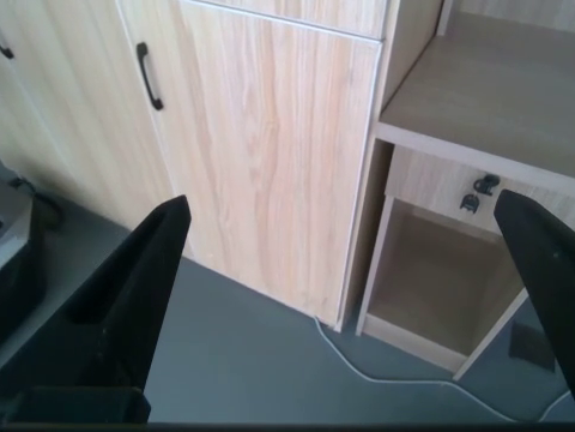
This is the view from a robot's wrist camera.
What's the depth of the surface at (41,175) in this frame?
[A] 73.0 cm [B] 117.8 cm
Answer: [B]
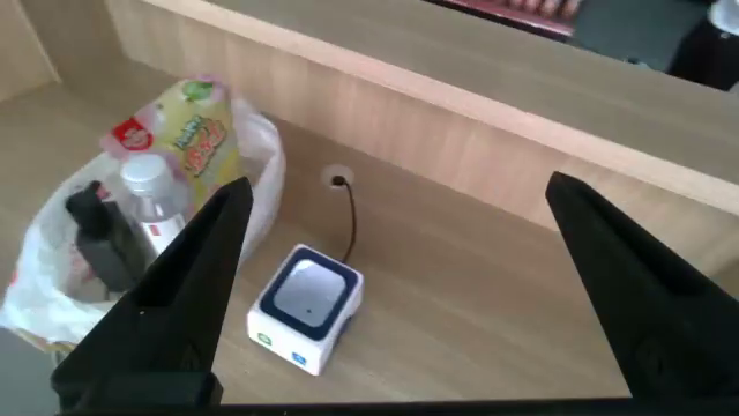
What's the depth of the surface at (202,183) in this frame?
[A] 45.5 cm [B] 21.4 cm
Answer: [A]
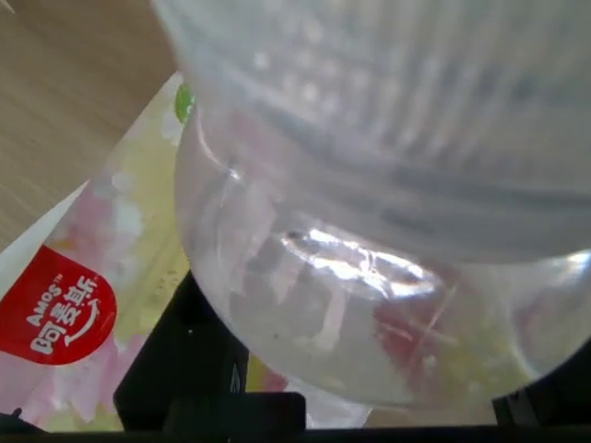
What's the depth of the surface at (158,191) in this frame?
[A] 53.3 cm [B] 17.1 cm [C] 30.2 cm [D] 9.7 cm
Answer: [B]
